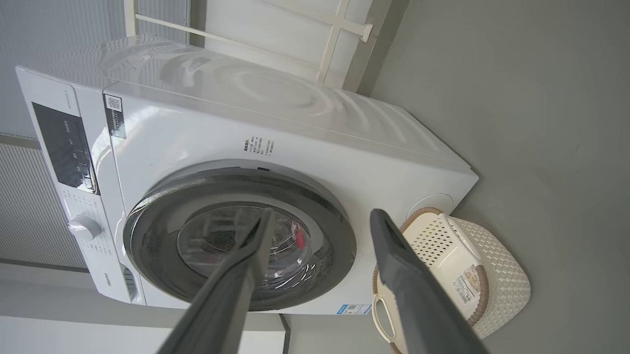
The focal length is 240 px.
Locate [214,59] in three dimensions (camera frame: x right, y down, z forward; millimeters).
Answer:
(-254, -306, 613)

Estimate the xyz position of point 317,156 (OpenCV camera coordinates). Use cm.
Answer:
(0.8, -3.7, 42.5)

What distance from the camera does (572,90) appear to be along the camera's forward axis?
0.37m

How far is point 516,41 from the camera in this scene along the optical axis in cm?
47.8

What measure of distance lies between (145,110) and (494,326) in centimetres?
61.9

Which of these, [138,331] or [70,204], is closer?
[70,204]

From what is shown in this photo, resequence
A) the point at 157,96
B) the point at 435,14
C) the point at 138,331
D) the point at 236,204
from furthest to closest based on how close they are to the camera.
the point at 138,331, the point at 435,14, the point at 236,204, the point at 157,96

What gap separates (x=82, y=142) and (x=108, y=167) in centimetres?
5.2

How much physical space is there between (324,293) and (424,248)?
10.99 inches

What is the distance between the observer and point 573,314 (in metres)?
0.32

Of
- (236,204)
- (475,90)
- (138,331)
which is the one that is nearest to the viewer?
(236,204)

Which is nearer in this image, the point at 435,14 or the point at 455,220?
the point at 455,220

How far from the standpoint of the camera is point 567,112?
0.37 m

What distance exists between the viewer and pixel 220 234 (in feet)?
2.00

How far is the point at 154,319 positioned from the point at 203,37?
1.70m

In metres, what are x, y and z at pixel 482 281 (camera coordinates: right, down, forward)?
(0.240, 0.147, 0.331)

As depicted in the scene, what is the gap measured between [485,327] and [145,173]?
593 mm

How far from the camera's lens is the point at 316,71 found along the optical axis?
120.6 centimetres

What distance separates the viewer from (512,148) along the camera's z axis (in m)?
0.46

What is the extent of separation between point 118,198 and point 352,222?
0.46 meters

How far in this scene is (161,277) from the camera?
0.53m

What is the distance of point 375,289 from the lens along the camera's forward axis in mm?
588

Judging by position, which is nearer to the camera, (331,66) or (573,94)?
(573,94)
